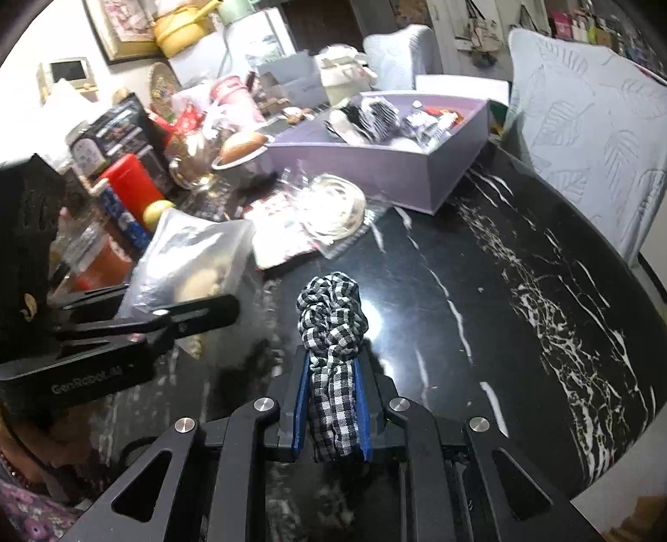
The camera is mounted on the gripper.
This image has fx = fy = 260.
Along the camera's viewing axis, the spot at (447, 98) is 0.300 m out.
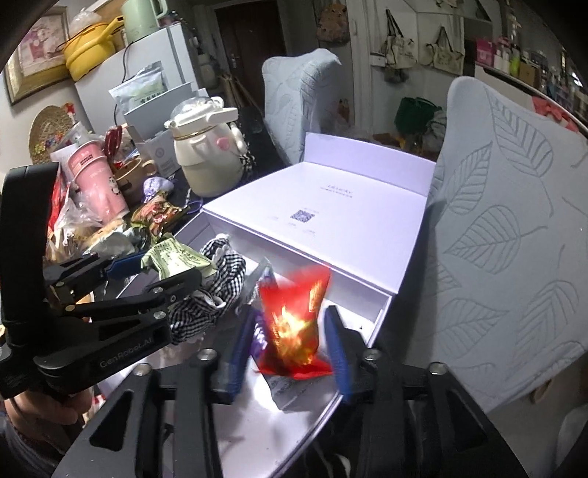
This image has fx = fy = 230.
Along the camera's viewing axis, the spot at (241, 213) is 0.235 m out.
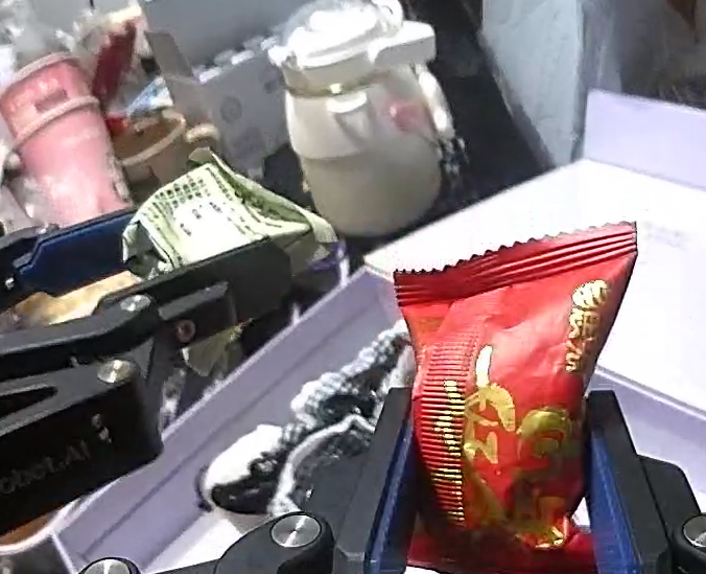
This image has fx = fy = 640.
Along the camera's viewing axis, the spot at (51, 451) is 0.100 m out.
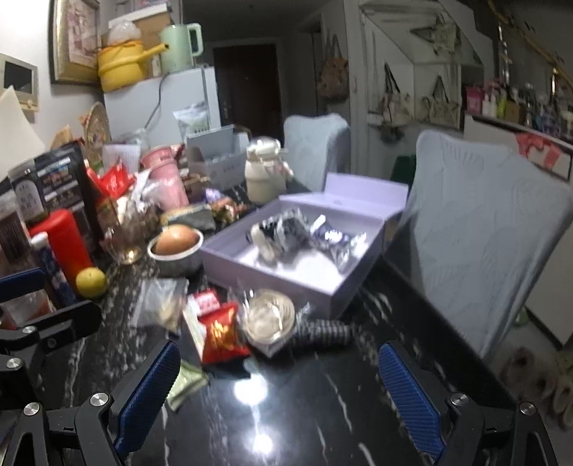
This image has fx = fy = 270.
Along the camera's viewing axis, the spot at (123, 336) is 0.313 m out.
